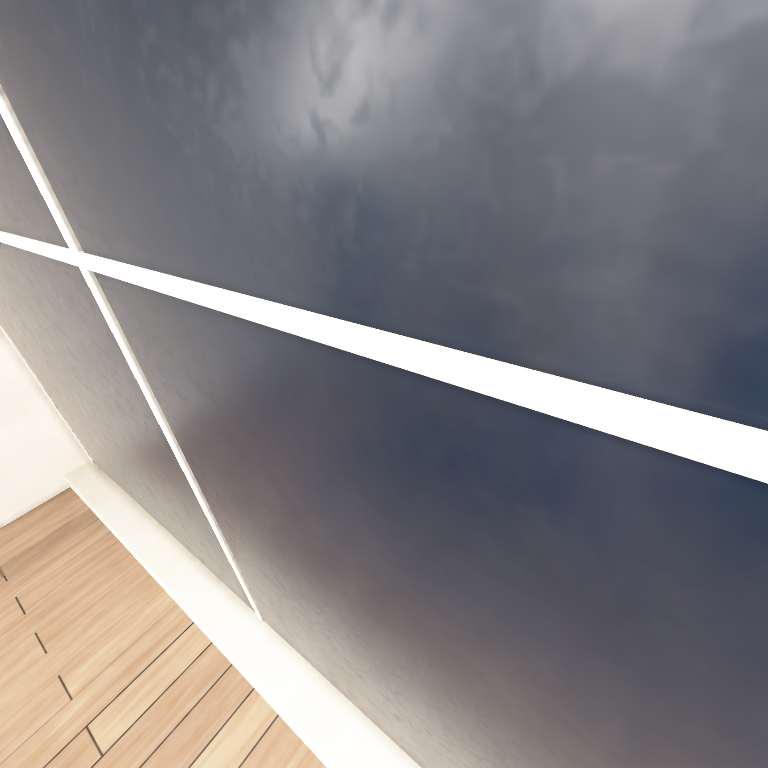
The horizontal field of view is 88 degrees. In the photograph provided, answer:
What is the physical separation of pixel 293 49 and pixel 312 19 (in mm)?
23

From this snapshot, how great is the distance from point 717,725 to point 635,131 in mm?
448

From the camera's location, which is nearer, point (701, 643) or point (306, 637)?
point (701, 643)

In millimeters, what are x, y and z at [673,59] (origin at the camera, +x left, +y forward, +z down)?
(-116, 158, -130)

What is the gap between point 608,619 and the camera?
1.110 ft

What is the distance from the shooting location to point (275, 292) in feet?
1.293

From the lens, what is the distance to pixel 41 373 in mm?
1663

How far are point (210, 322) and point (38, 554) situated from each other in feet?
8.029

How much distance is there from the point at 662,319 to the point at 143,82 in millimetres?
460

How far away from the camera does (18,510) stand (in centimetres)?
229.7

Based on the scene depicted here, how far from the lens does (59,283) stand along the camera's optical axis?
0.838 m

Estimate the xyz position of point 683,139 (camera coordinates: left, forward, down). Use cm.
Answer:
(-12.7, 16.7, -10.4)

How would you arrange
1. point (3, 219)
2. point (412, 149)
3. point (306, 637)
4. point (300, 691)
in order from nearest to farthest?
point (412, 149) < point (3, 219) < point (306, 637) < point (300, 691)

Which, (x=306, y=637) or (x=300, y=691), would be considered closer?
(x=306, y=637)

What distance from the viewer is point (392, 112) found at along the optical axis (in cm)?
23.6

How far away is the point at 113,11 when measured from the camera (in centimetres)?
33.6

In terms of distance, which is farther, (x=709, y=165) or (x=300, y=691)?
(x=300, y=691)

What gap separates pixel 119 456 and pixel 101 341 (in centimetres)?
83.3

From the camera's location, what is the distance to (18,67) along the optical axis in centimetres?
48.3

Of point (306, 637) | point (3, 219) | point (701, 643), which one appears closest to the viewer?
point (701, 643)

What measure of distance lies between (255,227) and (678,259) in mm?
323

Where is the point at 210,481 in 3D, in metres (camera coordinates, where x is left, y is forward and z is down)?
(0.392, 0.893, 0.220)

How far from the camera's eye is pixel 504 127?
205 millimetres
